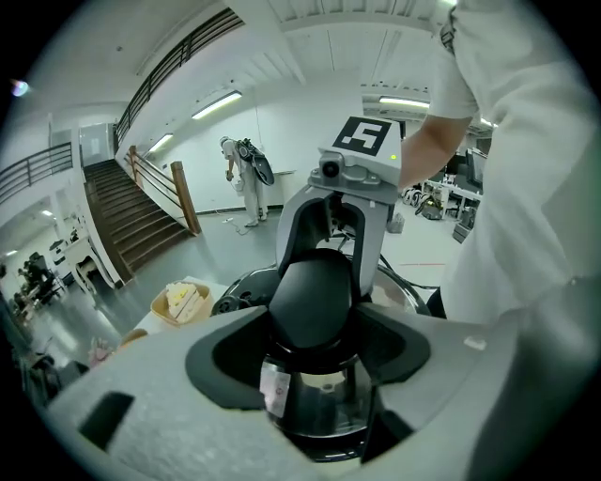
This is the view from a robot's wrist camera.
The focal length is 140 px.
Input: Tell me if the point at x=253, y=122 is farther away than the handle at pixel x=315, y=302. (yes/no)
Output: Yes.
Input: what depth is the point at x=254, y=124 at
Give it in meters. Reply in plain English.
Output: The distance from the camera to the point at x=254, y=124 is 2.292 meters.
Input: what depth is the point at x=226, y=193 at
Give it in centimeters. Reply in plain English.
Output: The point at x=226, y=193 lies at roughly 315.9 centimeters from the camera.
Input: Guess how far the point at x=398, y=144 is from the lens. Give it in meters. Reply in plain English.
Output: The distance from the camera to the point at x=398, y=144 is 0.111 meters.
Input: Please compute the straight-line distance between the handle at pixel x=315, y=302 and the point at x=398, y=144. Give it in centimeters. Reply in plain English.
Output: A string stretched from the handle at pixel x=315, y=302 to the point at x=398, y=144 would measure 16.6 centimeters.
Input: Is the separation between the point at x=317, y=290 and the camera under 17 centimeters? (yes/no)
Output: Yes.
